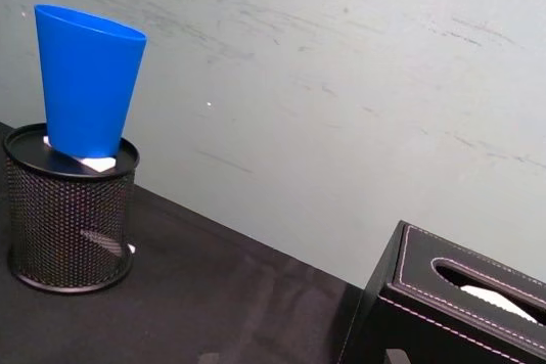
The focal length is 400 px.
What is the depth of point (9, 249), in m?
0.31
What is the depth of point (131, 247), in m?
0.36
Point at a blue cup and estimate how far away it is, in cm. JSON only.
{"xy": [89, 81], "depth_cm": 23.4}
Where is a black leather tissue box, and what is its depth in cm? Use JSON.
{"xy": [479, 334], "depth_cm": 24.4}
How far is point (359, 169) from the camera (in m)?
0.68
